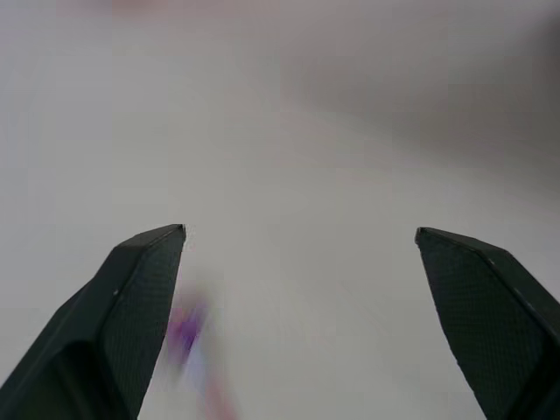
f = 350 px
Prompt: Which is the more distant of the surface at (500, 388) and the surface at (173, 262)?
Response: The surface at (173, 262)

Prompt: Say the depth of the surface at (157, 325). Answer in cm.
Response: 7.9 centimeters

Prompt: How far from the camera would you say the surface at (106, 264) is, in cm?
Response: 6.9 centimeters

